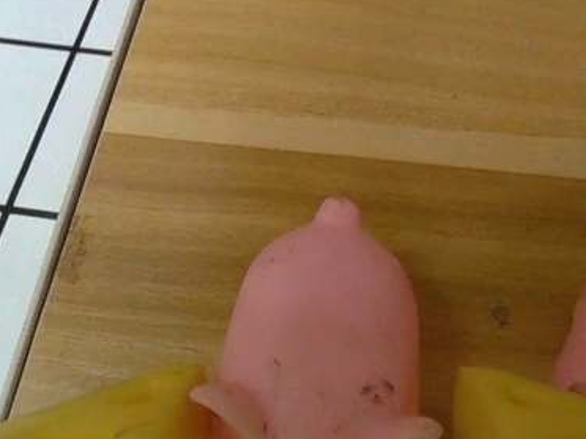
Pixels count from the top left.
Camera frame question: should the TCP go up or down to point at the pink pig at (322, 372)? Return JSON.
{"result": "up"}
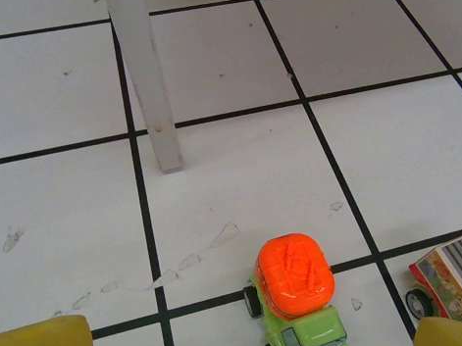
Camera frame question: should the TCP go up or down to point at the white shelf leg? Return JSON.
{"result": "up"}
